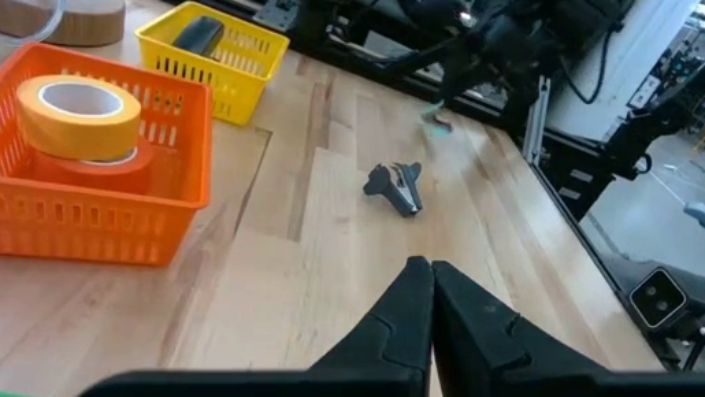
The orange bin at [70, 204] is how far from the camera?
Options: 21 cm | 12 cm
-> 21 cm
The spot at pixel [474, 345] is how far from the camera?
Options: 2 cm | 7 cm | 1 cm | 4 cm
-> 7 cm
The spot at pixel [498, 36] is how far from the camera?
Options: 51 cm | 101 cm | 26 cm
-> 51 cm
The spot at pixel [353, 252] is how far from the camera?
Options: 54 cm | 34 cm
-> 34 cm
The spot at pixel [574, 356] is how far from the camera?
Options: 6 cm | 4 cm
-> 6 cm
